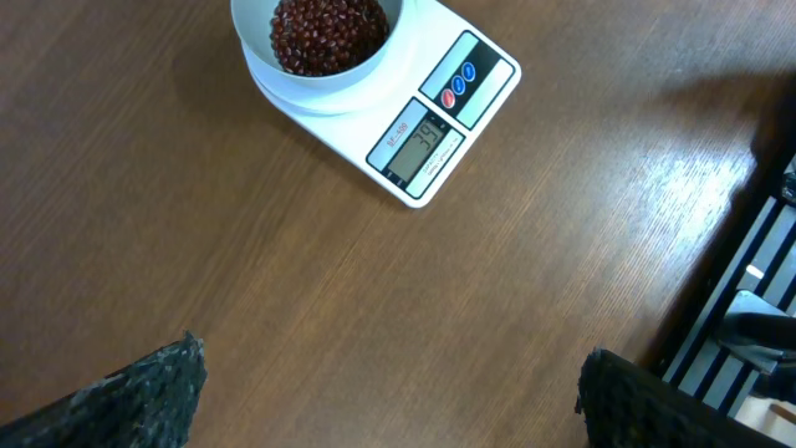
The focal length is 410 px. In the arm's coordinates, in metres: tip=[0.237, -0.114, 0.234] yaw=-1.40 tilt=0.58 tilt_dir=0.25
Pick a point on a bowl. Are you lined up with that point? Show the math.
Bowl: at (255, 31)
Going straight down, the gripper lands at: (411, 300)
Offset right in the picture ≈ -0.116 m
Offset up in the picture ≈ 0.201 m
Picture right, in the arm's axes = (cos(yaw), sin(yaw)) = (cos(-1.40), sin(-1.40)) = (0.170, -0.985)
Picture up, in the arm's axes = (-sin(yaw), cos(yaw)) = (0.985, 0.170)
Move = offset right × picture right + offset up × picture up = -0.116 × (0.170, -0.985) + 0.201 × (0.985, 0.170) = (0.178, 0.148) m
Target = tip + move = (0.237, -0.114) + (0.178, 0.148) = (0.415, 0.034) m
Distance to move = √(0.178² + 0.148²) = 0.231 m
Lined up (within 0.02 m)? 0.231 ≥ 0.02, so no
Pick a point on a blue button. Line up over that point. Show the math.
Blue button: at (468, 69)
Going straight down, the gripper lands at: (411, 300)
Offset right in the picture ≈ 0.047 m
Offset up in the picture ≈ 0.193 m
Picture right, in the arm's axes = (cos(yaw), sin(yaw)) = (cos(-1.40), sin(-1.40)) = (0.170, -0.985)
Picture up, in the arm's axes = (-sin(yaw), cos(yaw)) = (0.985, 0.170)
Move = offset right × picture right + offset up × picture up = 0.047 × (0.170, -0.985) + 0.193 × (0.985, 0.170) = (0.198, -0.013) m
Target = tip + move = (0.237, -0.114) + (0.198, -0.013) = (0.435, -0.127) m
Distance to move = √(0.198² + (-0.013)²) = 0.198 m
Lined up already (within 0.02 m)? 0.198 ≥ 0.02, so no
